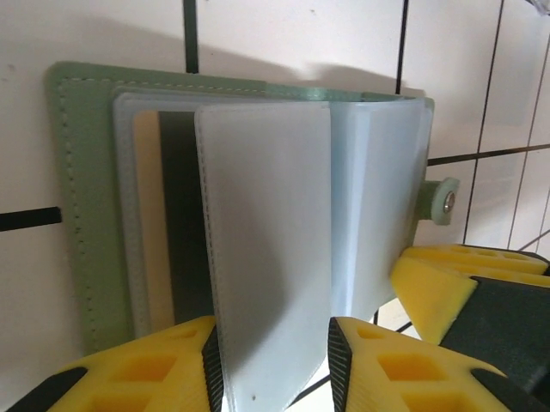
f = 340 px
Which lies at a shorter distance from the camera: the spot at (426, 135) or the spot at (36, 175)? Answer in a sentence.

For the spot at (426, 135) versus the spot at (36, 175), closer to the camera is the spot at (36, 175).

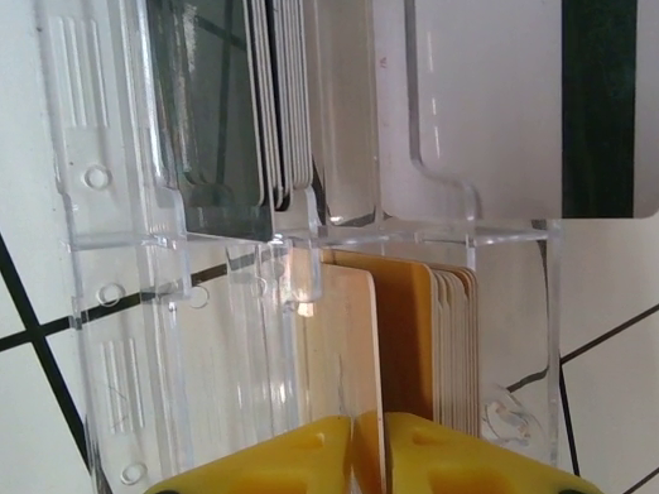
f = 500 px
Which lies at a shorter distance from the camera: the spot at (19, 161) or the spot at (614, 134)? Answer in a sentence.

For the spot at (19, 161) versus the spot at (614, 134), closer to the camera is the spot at (614, 134).

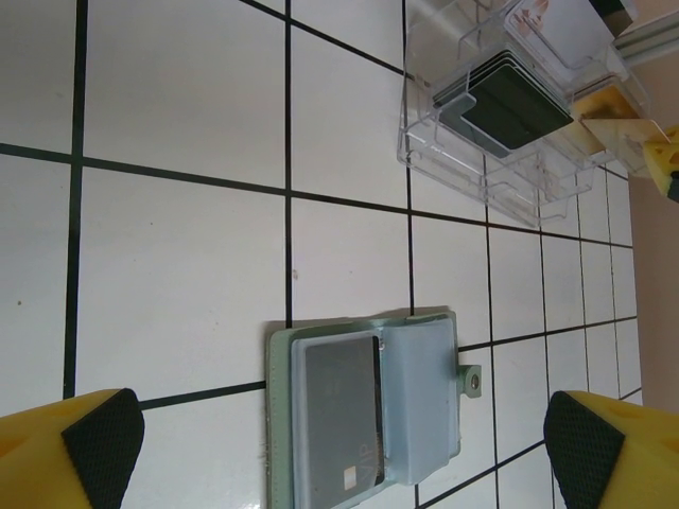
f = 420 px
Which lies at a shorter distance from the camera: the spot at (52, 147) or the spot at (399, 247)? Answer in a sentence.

For the spot at (52, 147) versus the spot at (399, 247), closer to the camera is the spot at (52, 147).

